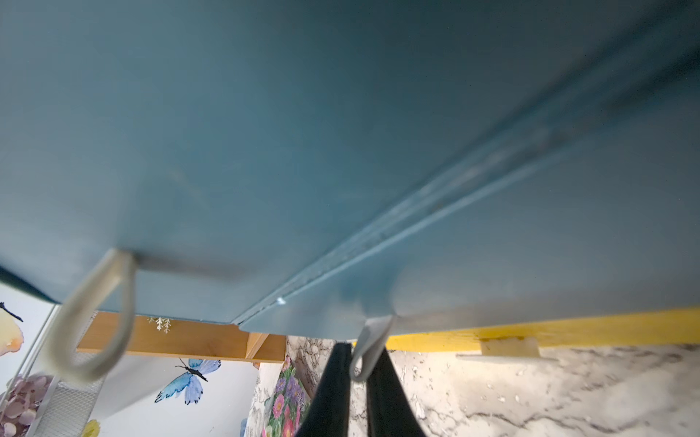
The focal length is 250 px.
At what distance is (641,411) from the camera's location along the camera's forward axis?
103 mm

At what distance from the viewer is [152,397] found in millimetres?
545

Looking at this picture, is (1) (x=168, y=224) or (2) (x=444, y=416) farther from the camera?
(2) (x=444, y=416)

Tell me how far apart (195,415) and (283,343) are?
326 mm

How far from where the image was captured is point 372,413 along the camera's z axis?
65 mm

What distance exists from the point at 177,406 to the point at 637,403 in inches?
30.26

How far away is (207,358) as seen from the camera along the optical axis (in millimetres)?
404

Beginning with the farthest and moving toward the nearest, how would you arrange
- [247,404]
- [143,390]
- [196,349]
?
1. [247,404]
2. [143,390]
3. [196,349]

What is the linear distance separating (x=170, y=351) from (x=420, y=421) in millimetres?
390

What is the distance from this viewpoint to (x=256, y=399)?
1.793 feet

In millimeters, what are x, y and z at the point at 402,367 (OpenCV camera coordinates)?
(45, 124, 217)

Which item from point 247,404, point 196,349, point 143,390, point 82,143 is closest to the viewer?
point 82,143

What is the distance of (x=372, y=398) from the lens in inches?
2.75

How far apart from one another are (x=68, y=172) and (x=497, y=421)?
0.207 m

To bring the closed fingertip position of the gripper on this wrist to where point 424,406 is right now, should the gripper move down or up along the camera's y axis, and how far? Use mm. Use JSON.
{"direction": "down", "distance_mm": 85}

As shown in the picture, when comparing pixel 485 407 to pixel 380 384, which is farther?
pixel 485 407

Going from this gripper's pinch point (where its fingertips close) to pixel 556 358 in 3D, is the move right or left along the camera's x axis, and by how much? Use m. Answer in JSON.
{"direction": "right", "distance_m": 0.104}

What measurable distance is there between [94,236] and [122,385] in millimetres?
735

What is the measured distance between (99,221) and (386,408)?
7.2 cm

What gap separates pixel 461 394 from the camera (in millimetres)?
168

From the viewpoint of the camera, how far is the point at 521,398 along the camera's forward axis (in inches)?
5.46

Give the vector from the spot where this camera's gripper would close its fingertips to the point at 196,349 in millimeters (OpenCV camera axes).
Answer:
(-255, 151, 305)

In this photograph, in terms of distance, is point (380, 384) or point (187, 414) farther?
point (187, 414)

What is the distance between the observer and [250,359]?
42.9 cm

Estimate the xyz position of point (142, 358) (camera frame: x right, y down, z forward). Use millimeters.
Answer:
(-472, 298, 552)

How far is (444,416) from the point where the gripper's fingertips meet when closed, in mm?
129

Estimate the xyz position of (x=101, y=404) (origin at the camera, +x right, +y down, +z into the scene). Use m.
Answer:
(-0.517, 0.360, 0.505)
